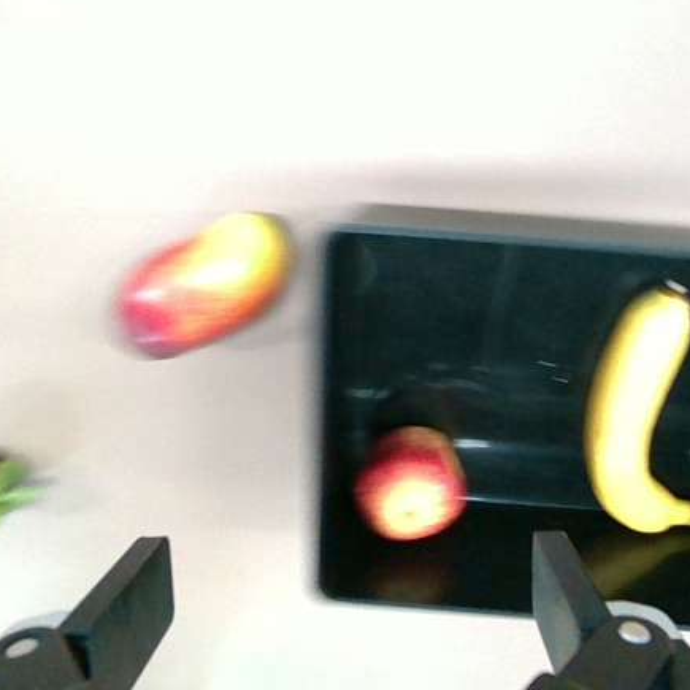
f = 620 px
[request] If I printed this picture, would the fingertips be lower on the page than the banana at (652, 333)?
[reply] yep
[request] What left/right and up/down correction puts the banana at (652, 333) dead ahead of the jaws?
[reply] 0.168 m to the right, 0.033 m up
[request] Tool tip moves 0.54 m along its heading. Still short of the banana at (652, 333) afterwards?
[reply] nope
